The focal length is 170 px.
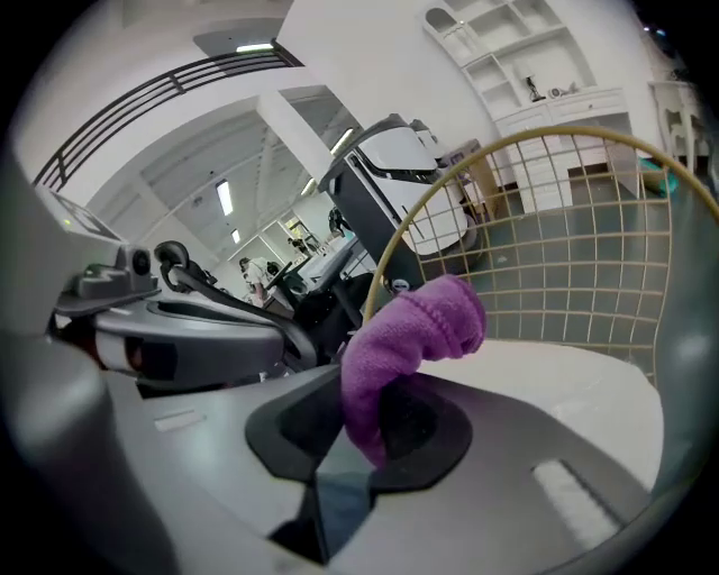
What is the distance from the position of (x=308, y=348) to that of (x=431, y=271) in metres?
0.87

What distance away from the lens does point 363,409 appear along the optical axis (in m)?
0.08

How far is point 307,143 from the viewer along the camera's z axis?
1.31 meters

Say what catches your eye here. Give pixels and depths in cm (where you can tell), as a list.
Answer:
- cloth (407, 336): 7.7 cm
- seat (561, 376)

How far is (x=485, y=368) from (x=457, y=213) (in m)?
0.93

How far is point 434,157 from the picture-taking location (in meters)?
1.15

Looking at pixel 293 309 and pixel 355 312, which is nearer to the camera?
pixel 355 312

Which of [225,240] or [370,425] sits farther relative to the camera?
[225,240]

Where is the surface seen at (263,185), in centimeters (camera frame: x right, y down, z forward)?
(-247.3, -238.4, 347.9)

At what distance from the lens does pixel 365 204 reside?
3.172 ft

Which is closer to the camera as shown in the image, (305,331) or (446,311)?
(446,311)

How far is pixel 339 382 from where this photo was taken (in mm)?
86

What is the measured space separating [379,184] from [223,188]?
258.6 cm

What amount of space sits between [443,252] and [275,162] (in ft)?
12.88

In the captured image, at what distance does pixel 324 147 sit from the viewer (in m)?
1.39

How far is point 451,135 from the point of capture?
1217 millimetres

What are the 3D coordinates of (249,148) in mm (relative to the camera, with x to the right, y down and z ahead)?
(-1852, -2178, 2009)

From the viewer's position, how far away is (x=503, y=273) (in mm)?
803
